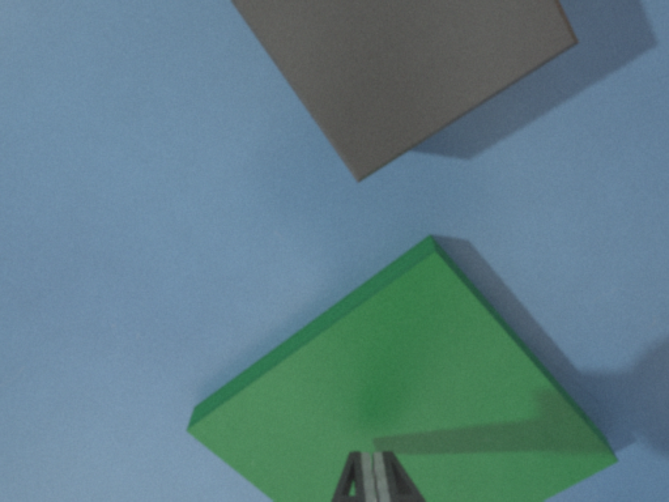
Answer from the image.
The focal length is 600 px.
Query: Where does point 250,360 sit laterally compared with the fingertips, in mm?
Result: 30 mm left to line up with point 250,360.
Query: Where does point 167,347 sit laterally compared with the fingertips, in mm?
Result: 50 mm left to line up with point 167,347.
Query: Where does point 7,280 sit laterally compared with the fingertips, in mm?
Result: 85 mm left to line up with point 7,280.
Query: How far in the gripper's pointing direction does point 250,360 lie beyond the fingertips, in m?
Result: 0.011 m in the pointing direction.
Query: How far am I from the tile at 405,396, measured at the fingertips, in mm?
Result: Estimated at 18 mm.
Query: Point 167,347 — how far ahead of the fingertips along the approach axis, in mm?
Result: Close to 10 mm.
